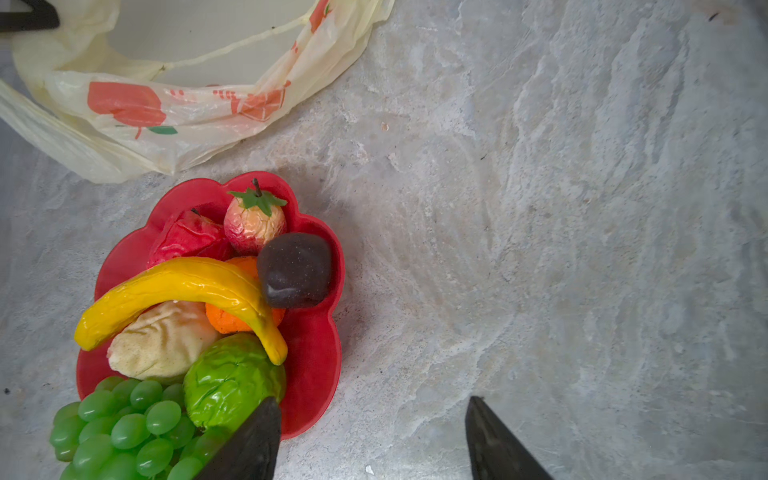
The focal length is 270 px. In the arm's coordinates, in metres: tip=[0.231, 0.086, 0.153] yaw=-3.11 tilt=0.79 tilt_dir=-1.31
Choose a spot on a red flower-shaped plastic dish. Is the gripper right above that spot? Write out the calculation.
Red flower-shaped plastic dish: pixel (308, 327)
Where the gripper would land: (410, 370)
Offset right in the picture: about -0.093 m
Offset up in the picture: about 0.033 m
Picture right, in the arm's axes = (cos(yaw), sin(yaw)) = (cos(-3.11), sin(-3.11)) = (-1.000, -0.032)
Picture up, in the arm's axes = (-sin(yaw), cos(yaw)) = (0.032, -1.000)
Move = offset right * picture right + offset up * picture up = -0.093 * (-1.000, -0.032) + 0.033 * (0.032, -1.000) = (0.094, -0.030) m
Goal = tip + move = (0.231, 0.086) + (0.094, -0.030) = (0.325, 0.056) m
Length of the move = sqrt(0.094^2 + (-0.030)^2) = 0.099 m
Lined up (within 0.02 m)? 0.099 >= 0.02, so no
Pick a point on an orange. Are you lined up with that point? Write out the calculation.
Orange: pixel (225, 322)
Where the gripper would land: (410, 370)
Offset right in the picture: about -0.148 m
Offset up in the picture: about 0.035 m
Picture right, in the arm's axes = (cos(yaw), sin(yaw)) = (cos(-3.11), sin(-3.11)) = (-1.000, -0.032)
Picture up, in the arm's axes = (-sin(yaw), cos(yaw)) = (0.032, -1.000)
Move = offset right * picture right + offset up * picture up = -0.148 * (-1.000, -0.032) + 0.035 * (0.032, -1.000) = (0.149, -0.030) m
Goal = tip + move = (0.231, 0.086) + (0.149, -0.030) = (0.380, 0.056) m
Length of the move = sqrt(0.149^2 + (-0.030)^2) = 0.152 m
Lined up (within 0.02 m)? 0.152 >= 0.02, so no
